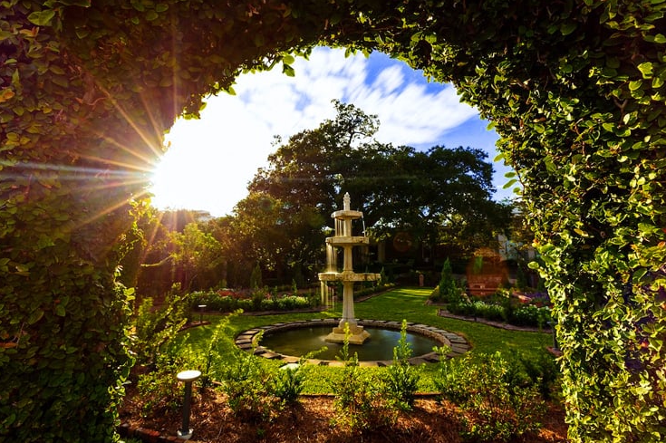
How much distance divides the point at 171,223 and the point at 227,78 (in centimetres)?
2154

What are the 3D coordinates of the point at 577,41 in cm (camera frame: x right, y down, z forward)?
(147, -108, 200)

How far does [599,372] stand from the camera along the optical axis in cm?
210

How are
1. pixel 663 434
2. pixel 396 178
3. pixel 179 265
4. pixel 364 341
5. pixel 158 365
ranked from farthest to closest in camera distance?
pixel 396 178
pixel 179 265
pixel 364 341
pixel 158 365
pixel 663 434

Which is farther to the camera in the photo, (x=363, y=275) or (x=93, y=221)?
(x=363, y=275)

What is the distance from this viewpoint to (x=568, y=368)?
7.56 feet

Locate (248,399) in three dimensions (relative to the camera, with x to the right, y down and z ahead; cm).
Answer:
(-95, 201, 368)

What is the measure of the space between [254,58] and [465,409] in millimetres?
3962

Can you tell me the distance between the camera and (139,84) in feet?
6.77

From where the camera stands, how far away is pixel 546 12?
209cm

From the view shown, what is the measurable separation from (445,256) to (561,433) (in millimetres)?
28446

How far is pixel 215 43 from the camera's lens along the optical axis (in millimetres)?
2247

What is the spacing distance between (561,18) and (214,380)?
542cm

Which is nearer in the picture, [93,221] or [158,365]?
[93,221]

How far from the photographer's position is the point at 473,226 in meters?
25.3

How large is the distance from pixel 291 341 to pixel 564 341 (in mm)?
7016

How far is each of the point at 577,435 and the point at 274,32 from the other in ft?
11.4

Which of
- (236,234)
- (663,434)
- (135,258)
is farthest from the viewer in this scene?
(236,234)

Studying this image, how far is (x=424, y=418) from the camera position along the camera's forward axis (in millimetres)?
3673

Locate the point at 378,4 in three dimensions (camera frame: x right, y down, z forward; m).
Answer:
(0.31, -1.47, 2.24)

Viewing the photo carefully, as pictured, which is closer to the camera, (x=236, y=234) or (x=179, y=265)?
(x=179, y=265)

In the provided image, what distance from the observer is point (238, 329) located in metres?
9.24

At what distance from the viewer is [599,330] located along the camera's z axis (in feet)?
6.77
